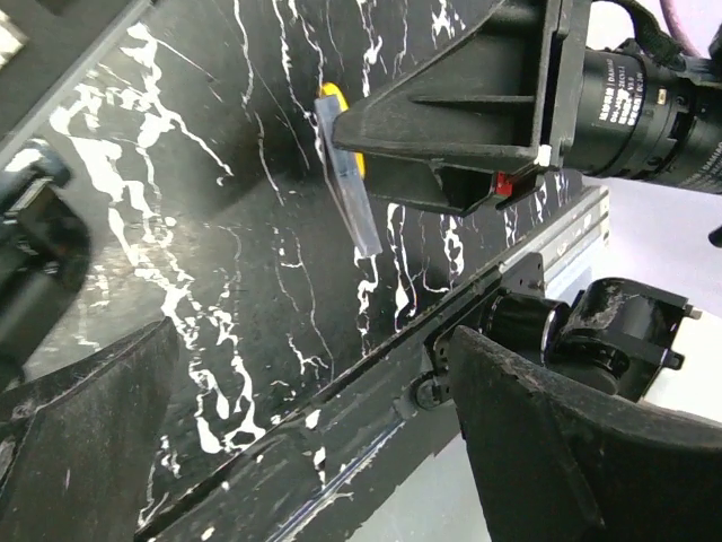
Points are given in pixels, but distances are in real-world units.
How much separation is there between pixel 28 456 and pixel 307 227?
242 millimetres

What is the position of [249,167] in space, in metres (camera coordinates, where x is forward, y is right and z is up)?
(0.267, -0.062, 0.057)

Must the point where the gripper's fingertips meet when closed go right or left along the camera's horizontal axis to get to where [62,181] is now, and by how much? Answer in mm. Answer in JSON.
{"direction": "left", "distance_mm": 87}

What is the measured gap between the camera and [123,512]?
10.4cm

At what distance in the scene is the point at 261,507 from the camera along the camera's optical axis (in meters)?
0.306

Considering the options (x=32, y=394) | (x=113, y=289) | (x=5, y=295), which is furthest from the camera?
(x=113, y=289)

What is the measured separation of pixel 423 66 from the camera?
0.203m

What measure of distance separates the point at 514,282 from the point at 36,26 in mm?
451

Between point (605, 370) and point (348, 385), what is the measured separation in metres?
0.190

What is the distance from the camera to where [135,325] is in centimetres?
23.1

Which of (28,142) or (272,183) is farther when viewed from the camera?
(272,183)

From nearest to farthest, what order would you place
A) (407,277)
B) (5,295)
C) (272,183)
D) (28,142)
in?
(28,142) < (5,295) < (272,183) < (407,277)

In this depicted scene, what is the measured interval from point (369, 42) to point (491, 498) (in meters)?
0.292

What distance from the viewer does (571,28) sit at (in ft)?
0.686

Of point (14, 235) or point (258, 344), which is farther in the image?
point (258, 344)

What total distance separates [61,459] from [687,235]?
2.269 ft

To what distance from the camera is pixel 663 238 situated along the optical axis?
629mm

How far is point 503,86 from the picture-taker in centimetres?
20.8

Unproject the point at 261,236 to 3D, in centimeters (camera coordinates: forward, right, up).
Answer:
(27.8, -5.8, 2.0)

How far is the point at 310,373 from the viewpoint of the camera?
12.68 inches

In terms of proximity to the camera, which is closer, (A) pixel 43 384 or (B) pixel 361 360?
(A) pixel 43 384

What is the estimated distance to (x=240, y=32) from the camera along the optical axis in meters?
0.253

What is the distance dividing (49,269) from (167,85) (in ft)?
0.346

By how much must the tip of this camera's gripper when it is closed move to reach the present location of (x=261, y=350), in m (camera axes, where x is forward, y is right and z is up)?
(0.140, -0.044, -0.029)

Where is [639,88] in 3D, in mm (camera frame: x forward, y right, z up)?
(229, 124, 81)

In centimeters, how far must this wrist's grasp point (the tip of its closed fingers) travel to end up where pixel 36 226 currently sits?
10.4

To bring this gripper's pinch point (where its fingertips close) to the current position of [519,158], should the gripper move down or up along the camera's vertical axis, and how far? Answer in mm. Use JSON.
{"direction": "up", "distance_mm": 63}
